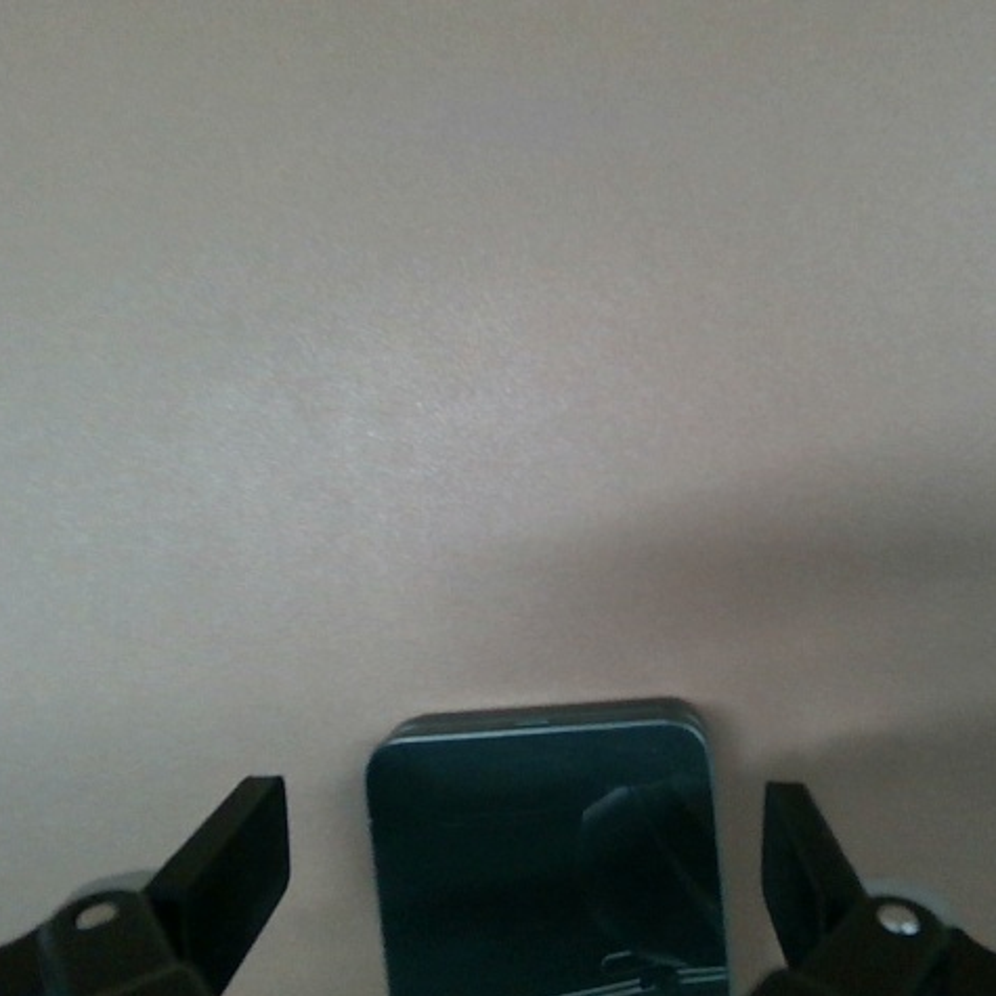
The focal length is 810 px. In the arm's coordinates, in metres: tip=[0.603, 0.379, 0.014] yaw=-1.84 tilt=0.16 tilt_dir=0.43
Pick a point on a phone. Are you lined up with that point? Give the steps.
Phone: at (546, 860)
Where the gripper would land: (536, 792)
Offset right in the image ~ 0.002 m
Offset up in the image ~ -0.015 m
Image right, in the arm's axes = (cos(yaw), sin(yaw)) = (cos(-1.84), sin(-1.84)) = (-0.266, -0.964)
Image up, in the arm's axes = (-sin(yaw), cos(yaw)) = (0.964, -0.266)
Move = offset right * image right + offset up * image up = 0.002 * (-0.266, -0.964) + (-0.015) * (0.964, -0.266) = (-0.015, 0.002) m
Target = tip + move = (0.603, 0.379) + (-0.015, 0.002) = (0.588, 0.381) m
Distance to move = sqrt((-0.015)**2 + 0.002**2) = 0.015 m
Lined up (within 0.02 m)? 0.015 < 0.02, so yes
